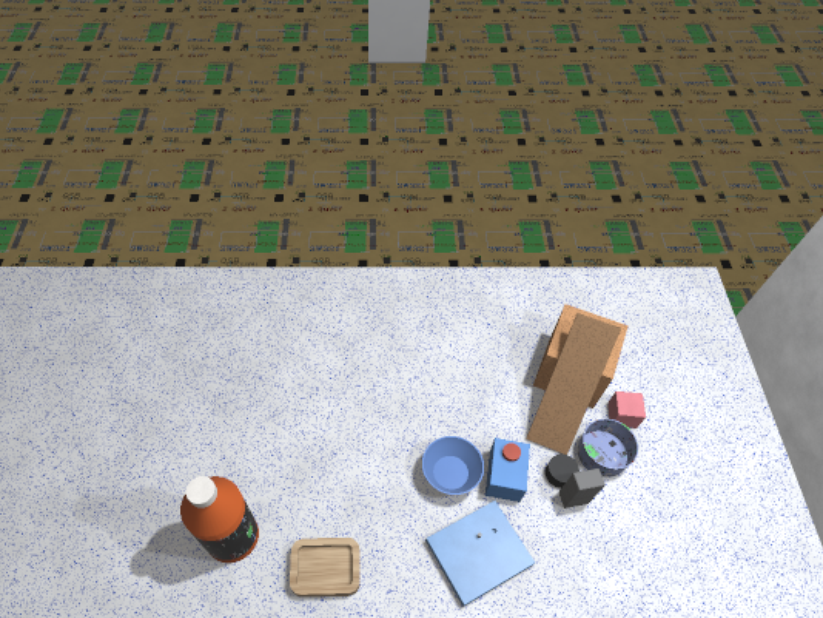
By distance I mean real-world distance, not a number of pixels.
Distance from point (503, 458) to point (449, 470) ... 7.6 cm
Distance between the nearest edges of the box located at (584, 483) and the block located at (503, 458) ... 4.9 cm
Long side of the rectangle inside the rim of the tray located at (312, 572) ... 6.7 cm
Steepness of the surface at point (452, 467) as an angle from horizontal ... 0 deg
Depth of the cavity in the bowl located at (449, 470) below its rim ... 2.8 cm
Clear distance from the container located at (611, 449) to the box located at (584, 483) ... 2.5 cm
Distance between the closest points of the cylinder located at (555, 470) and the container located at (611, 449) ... 1.4 cm
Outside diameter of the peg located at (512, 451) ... 2.3 cm
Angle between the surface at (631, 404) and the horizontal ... 0 deg
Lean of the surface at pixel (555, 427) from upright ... 43 deg
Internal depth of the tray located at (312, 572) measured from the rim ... 0.8 cm
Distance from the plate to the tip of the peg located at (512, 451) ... 0.8 cm
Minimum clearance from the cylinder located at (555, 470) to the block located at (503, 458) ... 3.0 cm
